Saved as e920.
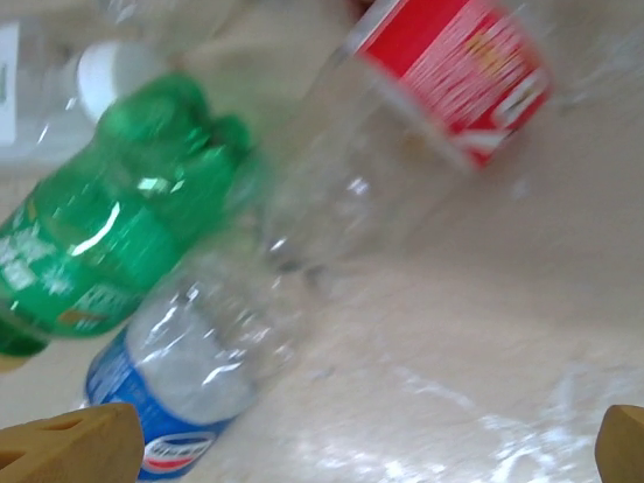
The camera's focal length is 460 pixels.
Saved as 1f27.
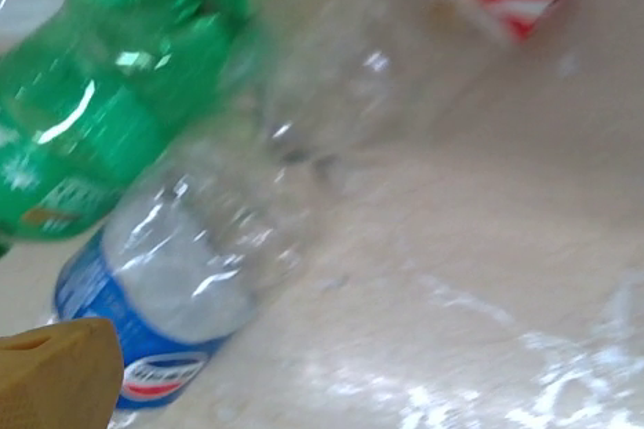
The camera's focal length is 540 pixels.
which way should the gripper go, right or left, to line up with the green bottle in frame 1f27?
left
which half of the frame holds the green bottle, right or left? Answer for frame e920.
left
